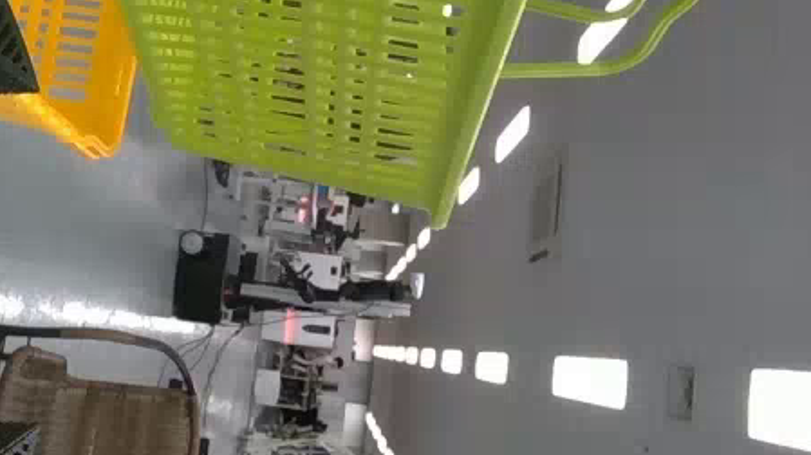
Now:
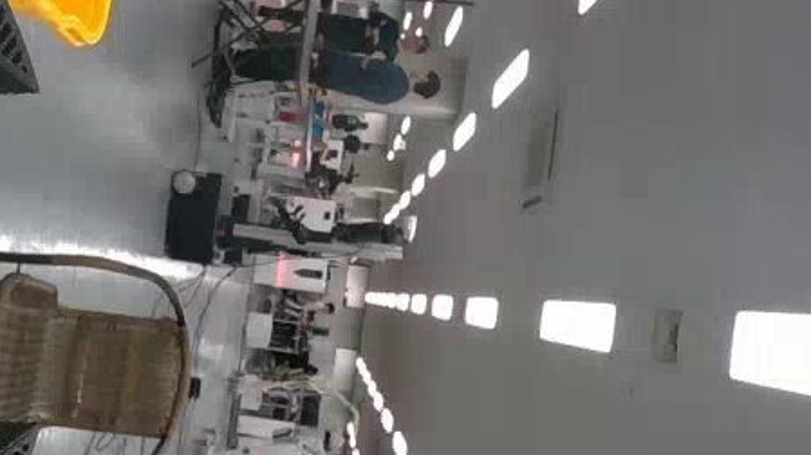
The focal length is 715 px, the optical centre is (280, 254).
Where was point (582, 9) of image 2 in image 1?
[584, 62]
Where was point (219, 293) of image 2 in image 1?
[227, 351]
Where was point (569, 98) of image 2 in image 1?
[572, 153]
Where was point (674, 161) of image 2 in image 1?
[680, 216]
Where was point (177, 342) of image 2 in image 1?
[186, 411]
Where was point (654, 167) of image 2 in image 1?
[660, 222]
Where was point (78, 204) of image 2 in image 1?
[87, 269]
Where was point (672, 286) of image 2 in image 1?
[684, 342]
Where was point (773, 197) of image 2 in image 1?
[781, 253]
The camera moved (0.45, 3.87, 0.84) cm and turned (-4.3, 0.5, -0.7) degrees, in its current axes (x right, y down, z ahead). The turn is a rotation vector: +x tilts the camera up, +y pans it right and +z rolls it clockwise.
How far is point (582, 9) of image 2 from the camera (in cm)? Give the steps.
Match in image 1: (584, 62)
Lens distortion: small
Without the rotation = (584, 62) rotated by (4.3, -0.5, 0.7) degrees = (586, 8)
Shift in x = 586 − 582 = 4 px, too small to triangulate
Depth by eye ≈ 520.2 cm
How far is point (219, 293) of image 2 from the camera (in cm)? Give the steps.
Match in image 1: (227, 351)
Lens distortion: small
Without the rotation = (227, 351) rotated by (4.3, -0.5, 0.7) degrees = (220, 296)
Shift in y = 296 − 293 = 3 px, too small to triangulate
Depth by eye ≈ 718.5 cm
